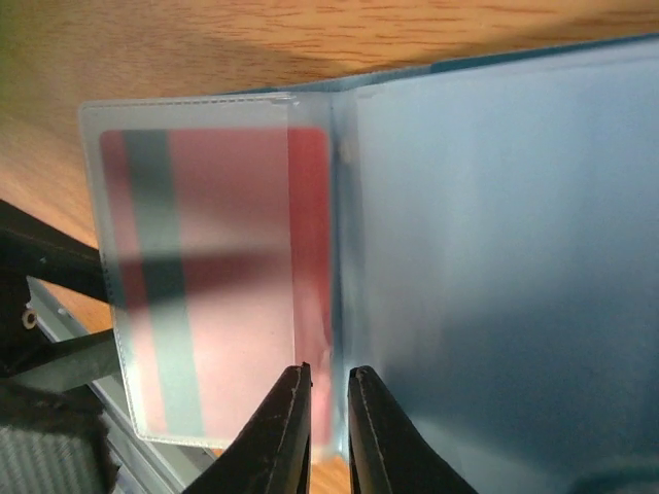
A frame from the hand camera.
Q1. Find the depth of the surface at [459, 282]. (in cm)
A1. About 7.8 cm.

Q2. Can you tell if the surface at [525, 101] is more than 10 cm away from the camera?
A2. nope

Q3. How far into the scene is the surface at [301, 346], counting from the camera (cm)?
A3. Its depth is about 9.9 cm.

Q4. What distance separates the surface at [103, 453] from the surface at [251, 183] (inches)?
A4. About 2.3 in.

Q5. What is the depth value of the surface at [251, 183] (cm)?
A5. Around 9.1 cm.

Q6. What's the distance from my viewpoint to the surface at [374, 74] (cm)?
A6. Looks like 8.5 cm.

